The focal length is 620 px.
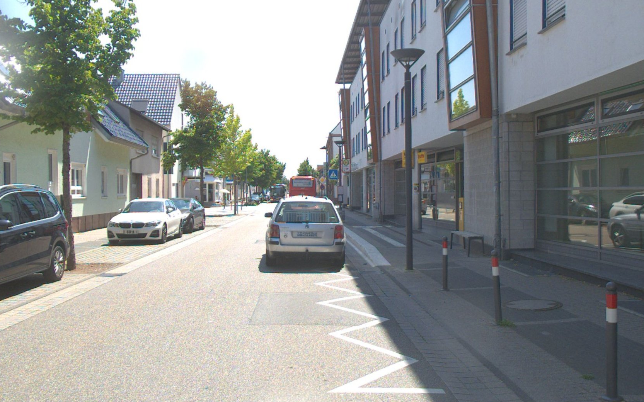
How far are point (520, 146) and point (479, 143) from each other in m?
1.92

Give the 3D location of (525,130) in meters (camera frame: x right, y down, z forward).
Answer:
(4.39, -1.45, 13.51)

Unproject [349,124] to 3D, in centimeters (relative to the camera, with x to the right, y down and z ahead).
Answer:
(238, -623, 5359)

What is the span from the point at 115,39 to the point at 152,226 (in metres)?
7.34

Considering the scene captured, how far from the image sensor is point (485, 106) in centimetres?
1373

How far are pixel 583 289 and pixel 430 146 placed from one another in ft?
49.0

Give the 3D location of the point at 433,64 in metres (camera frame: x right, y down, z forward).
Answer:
(3.68, -4.28, 20.55)

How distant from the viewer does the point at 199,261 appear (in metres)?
14.6

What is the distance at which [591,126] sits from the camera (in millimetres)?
11321

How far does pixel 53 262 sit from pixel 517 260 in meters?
9.19

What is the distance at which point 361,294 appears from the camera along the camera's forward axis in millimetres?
9856

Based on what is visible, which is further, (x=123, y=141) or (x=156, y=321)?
(x=123, y=141)

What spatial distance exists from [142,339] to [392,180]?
27.5 meters

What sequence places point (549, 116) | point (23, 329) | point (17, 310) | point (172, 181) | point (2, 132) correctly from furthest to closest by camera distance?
point (172, 181), point (2, 132), point (549, 116), point (17, 310), point (23, 329)

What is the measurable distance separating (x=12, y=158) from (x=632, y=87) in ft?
59.0

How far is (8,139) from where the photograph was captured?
19464 millimetres

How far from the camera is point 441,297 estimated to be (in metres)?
9.60

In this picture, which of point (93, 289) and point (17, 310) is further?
point (93, 289)

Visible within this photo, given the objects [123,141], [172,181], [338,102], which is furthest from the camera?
[338,102]

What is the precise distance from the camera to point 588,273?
1008cm

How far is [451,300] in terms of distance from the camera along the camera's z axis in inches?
361

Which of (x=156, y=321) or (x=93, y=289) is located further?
(x=93, y=289)

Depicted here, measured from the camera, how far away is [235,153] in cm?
4945
